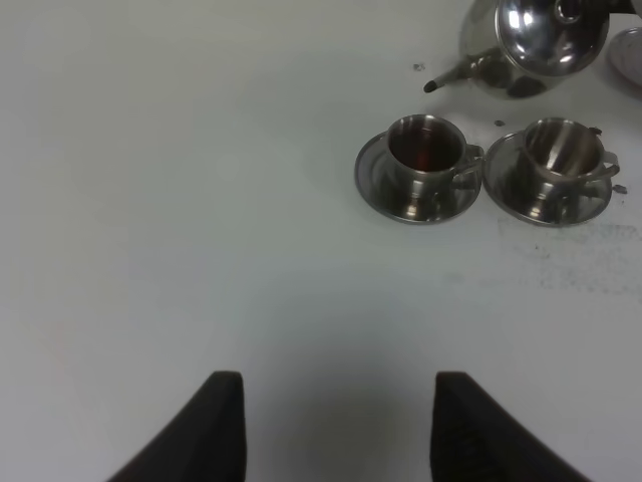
Range to the stainless steel teapot (cm)?
37.4 centimetres.

